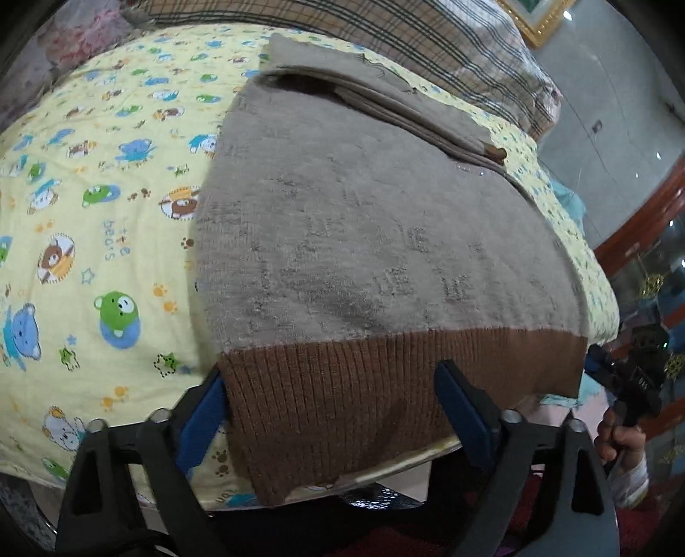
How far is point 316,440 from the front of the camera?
0.106m

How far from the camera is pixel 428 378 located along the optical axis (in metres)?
0.134

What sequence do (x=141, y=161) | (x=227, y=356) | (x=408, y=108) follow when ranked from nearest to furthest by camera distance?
1. (x=227, y=356)
2. (x=141, y=161)
3. (x=408, y=108)

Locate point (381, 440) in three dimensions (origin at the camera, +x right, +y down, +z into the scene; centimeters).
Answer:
(2.3, 8.4, 12.0)

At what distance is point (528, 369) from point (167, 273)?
0.269m

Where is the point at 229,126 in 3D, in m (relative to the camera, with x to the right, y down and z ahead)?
(-0.094, -0.137, 0.185)

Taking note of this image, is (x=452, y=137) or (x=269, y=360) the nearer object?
(x=269, y=360)

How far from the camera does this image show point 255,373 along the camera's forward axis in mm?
102

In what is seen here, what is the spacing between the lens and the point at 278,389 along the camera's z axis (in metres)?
0.103

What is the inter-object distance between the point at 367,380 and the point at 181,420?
0.085 m

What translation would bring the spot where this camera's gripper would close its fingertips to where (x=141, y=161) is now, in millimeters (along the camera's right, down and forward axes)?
(-152, -130, 15)

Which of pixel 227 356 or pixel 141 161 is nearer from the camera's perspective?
pixel 227 356

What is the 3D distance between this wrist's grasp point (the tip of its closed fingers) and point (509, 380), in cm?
14.4

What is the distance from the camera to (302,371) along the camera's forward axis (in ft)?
0.363

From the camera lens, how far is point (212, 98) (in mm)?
217

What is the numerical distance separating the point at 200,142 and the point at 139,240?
11.2 cm

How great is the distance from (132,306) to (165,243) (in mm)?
41

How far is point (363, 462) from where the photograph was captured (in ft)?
0.385

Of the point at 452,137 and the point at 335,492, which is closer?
the point at 335,492

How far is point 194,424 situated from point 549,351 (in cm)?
28.0

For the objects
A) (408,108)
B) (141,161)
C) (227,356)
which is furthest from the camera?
(408,108)

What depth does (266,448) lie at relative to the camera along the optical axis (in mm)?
96

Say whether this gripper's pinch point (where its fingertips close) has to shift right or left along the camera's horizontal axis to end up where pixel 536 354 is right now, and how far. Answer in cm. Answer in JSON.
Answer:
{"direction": "right", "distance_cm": 17.8}

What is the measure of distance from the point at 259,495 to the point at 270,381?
0.208ft

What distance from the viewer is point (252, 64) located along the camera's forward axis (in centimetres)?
28.3

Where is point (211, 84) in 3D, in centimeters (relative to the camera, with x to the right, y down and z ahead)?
(-15.9, -25.2, 23.3)

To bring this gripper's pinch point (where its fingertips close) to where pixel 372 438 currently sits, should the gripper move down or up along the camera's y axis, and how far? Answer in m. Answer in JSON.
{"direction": "down", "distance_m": 0.045}
